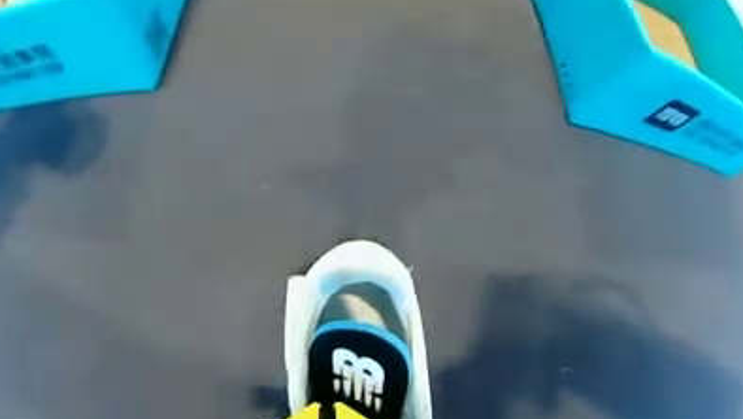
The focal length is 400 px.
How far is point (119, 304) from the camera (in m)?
0.29
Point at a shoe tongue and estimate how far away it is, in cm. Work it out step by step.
Location: (359, 361)
Endpoints: (310, 351), (407, 386)
Size in the image = sqrt((407 - 310)^2 + (386 - 351)^2) = 103 px
Physical size: about 5.6 cm
Depth = focal length * physical size / size in the image = 400 * 5.6 / 103 = 21.7 cm
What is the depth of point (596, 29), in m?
0.26
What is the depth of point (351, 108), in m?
0.33
